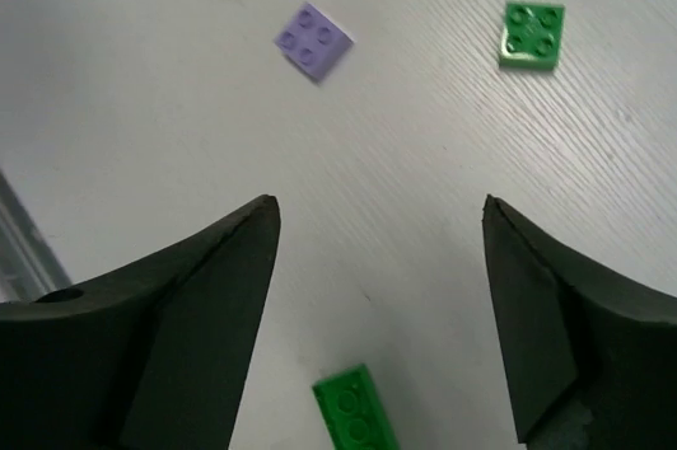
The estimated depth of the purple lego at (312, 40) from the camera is 0.289 metres.
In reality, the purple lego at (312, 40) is 0.035 metres wide.
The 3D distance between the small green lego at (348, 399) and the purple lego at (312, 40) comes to 0.207 metres.
